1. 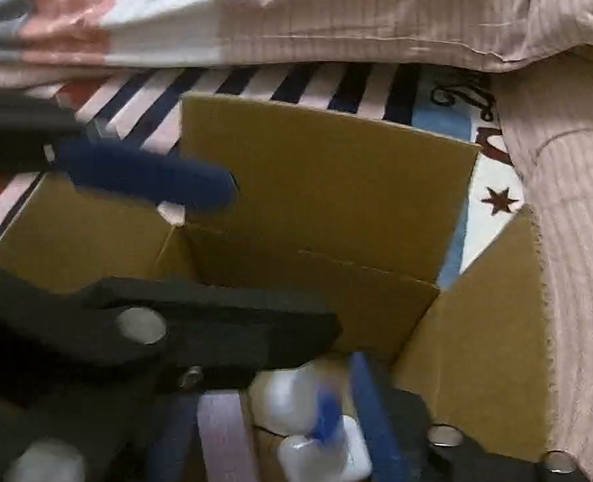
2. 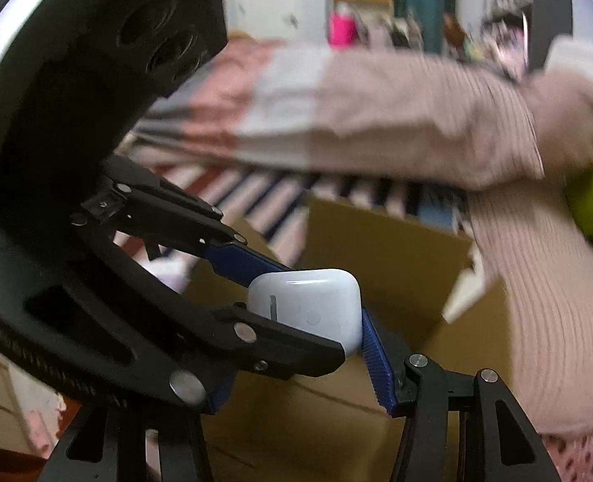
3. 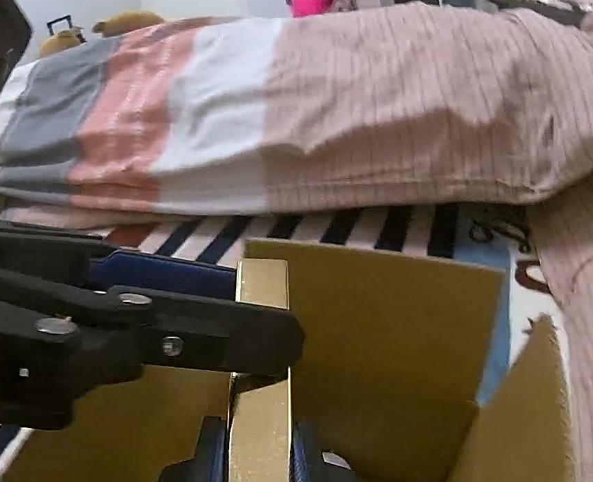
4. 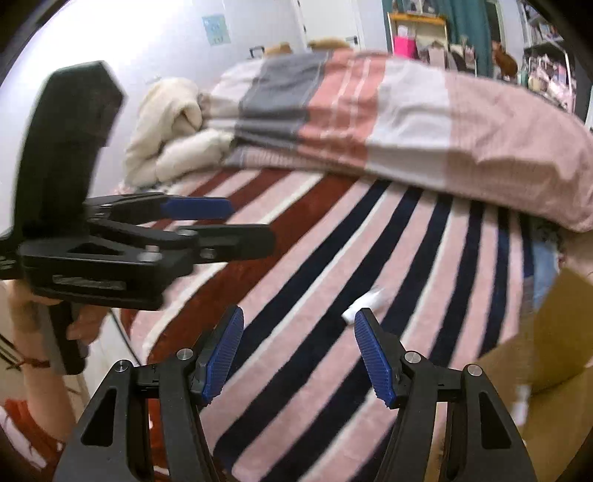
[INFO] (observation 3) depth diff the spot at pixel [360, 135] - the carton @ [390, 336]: 26.1 cm
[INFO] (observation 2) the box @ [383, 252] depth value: 17.3 cm
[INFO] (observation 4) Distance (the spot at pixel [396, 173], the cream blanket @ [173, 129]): 63.7 cm
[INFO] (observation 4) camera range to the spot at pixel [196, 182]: 56.4 cm
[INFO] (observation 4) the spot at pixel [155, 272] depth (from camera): 7.8 cm
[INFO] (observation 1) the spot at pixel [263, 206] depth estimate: 18.9 cm
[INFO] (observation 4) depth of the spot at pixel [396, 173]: 39.5 cm
